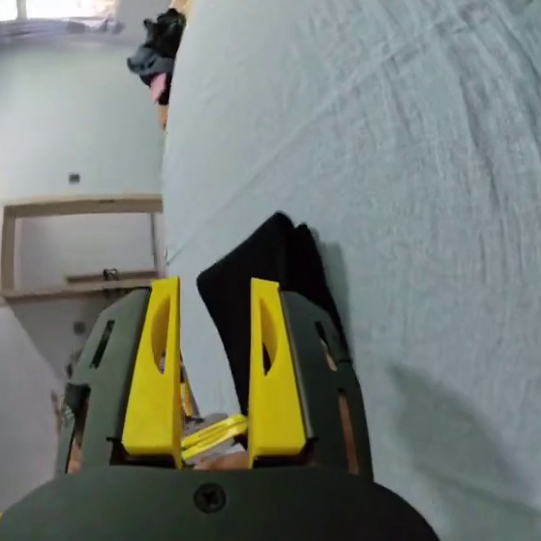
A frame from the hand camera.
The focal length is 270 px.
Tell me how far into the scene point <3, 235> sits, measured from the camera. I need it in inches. 72.5 in
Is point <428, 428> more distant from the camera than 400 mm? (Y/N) N
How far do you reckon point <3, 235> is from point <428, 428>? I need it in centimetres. 331.0 cm
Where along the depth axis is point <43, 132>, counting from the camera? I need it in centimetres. 214.2 cm
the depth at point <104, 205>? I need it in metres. 2.586 m
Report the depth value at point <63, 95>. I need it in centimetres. 227.0 cm
